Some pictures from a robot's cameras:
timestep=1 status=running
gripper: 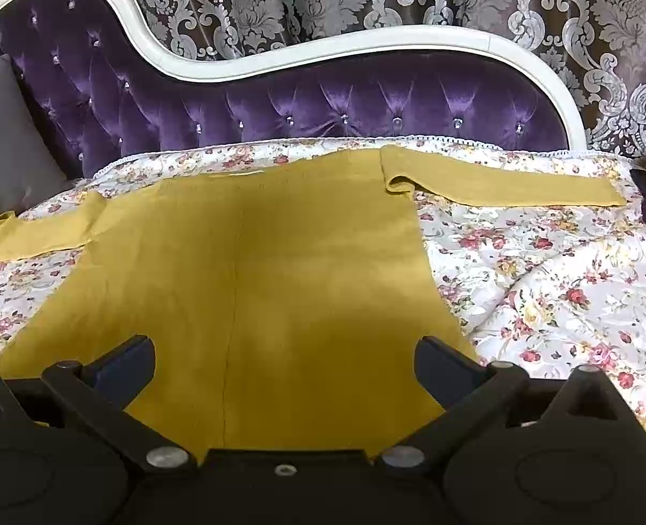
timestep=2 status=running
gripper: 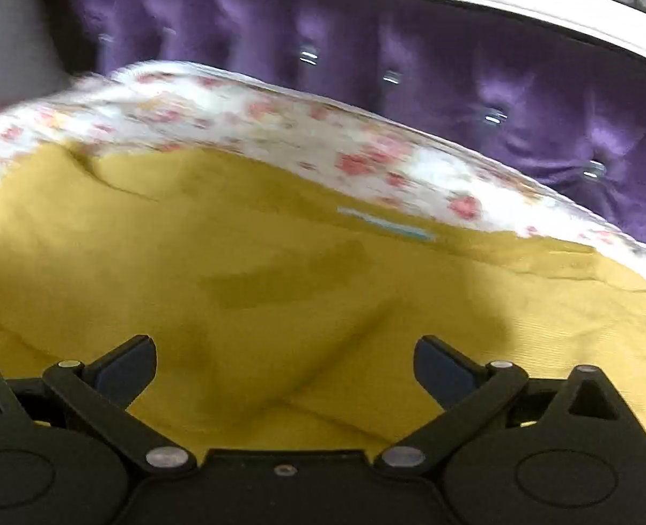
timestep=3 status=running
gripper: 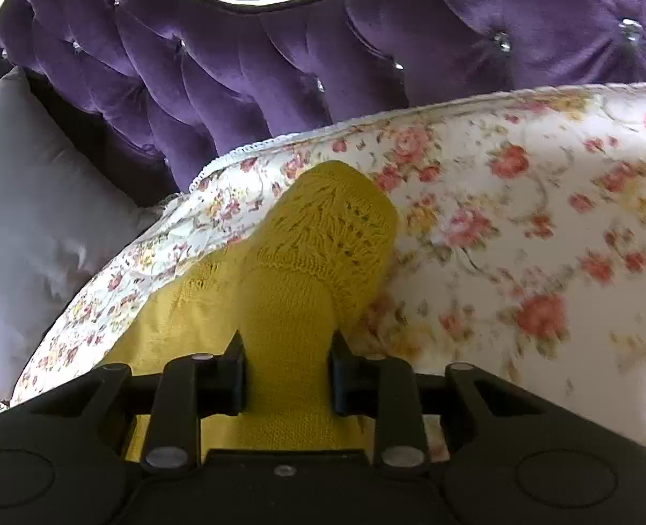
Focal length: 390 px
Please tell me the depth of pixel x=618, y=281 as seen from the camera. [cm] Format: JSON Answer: {"estimate_cm": 13.5}
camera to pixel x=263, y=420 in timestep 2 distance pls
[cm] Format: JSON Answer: {"estimate_cm": 14.8}
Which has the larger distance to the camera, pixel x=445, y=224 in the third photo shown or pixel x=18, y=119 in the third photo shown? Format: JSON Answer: {"estimate": "pixel x=18, y=119 in the third photo shown"}
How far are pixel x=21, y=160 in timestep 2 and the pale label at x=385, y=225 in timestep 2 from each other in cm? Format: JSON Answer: {"estimate_cm": 26.2}
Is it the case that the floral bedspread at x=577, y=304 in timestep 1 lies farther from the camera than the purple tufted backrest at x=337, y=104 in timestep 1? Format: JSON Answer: {"estimate": false}
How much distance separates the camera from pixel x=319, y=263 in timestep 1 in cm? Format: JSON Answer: {"estimate_cm": 37.9}
